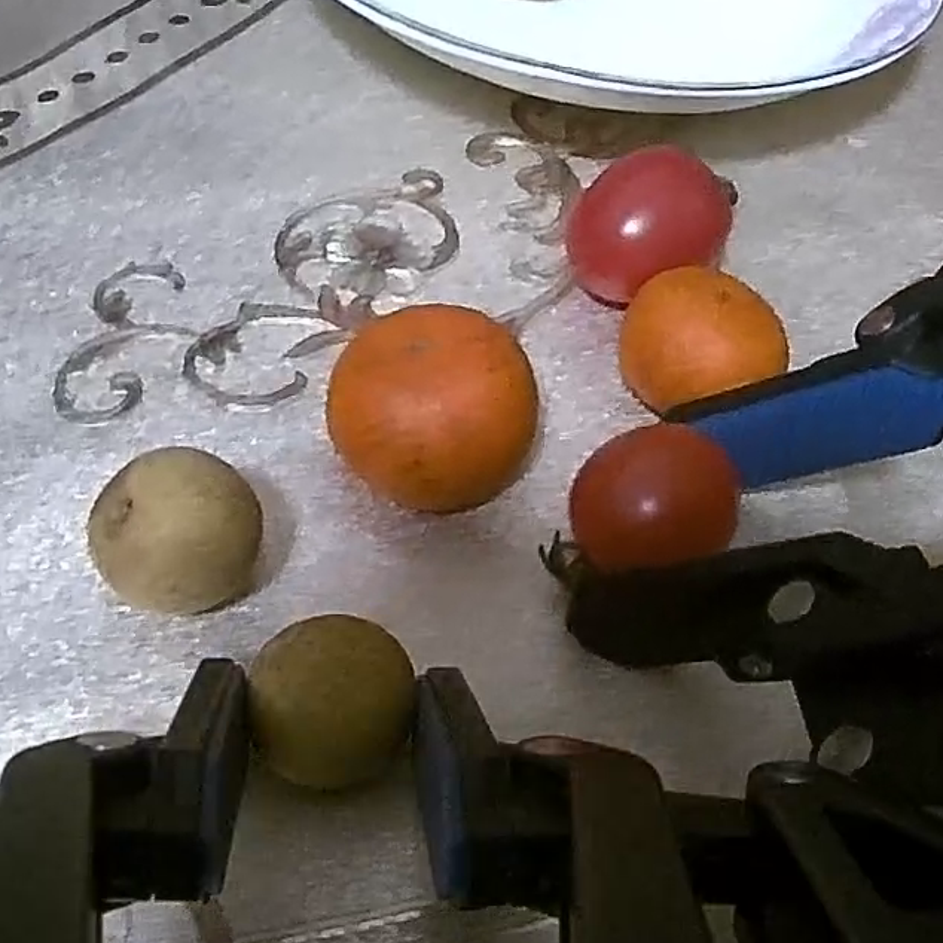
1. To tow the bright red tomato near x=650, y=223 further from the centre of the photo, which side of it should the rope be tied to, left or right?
right
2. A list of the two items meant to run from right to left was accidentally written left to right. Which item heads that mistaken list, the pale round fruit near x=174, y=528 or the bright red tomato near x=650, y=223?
the pale round fruit
